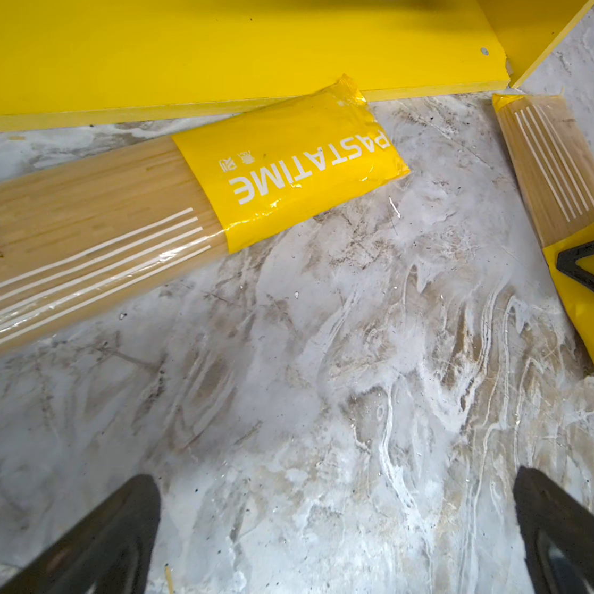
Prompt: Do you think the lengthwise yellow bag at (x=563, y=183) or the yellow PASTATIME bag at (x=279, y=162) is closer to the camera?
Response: The yellow PASTATIME bag

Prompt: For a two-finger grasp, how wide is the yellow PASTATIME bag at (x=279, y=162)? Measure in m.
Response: ~0.077 m

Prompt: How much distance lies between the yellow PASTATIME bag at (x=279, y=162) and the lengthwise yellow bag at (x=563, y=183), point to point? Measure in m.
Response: ~0.259 m

